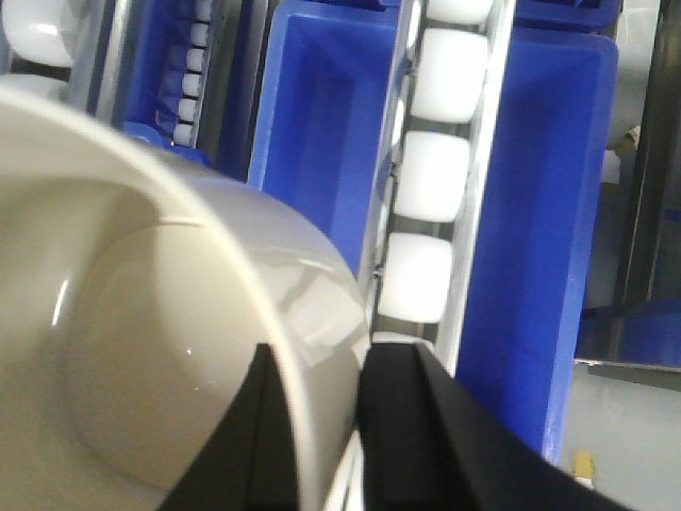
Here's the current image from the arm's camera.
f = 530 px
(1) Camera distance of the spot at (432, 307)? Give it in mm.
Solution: 181 mm from the camera.
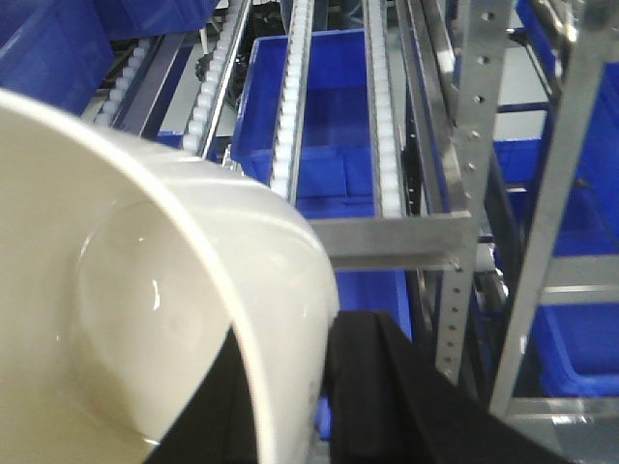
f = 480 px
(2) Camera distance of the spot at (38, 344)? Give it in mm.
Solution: 157 mm from the camera.
